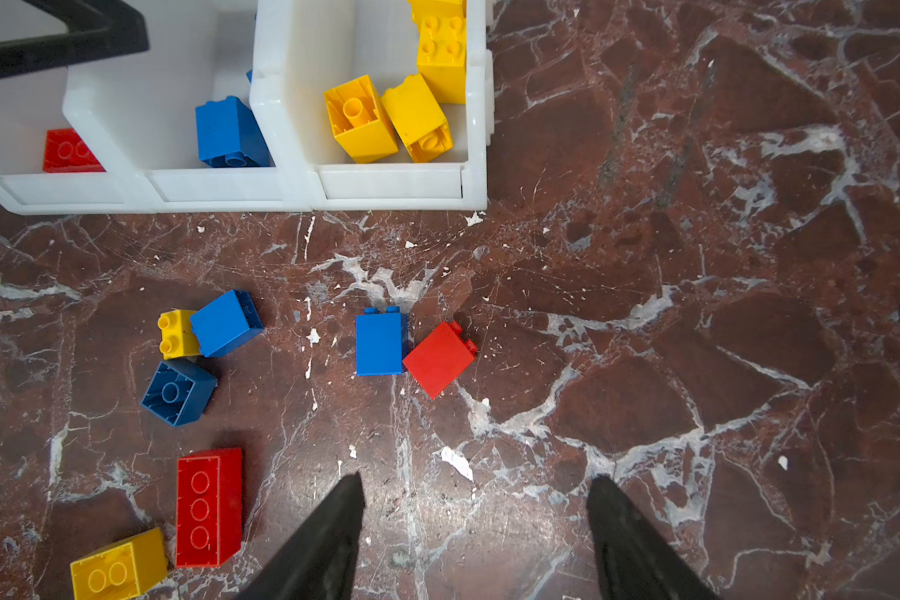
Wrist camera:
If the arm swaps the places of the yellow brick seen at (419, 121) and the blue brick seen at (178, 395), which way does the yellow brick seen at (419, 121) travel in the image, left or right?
left

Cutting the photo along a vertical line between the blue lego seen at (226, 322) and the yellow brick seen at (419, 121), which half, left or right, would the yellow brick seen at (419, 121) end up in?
right

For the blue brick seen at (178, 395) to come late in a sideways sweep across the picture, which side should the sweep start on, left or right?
right

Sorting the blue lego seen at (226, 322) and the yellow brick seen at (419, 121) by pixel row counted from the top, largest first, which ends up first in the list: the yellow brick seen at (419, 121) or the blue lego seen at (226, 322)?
the blue lego

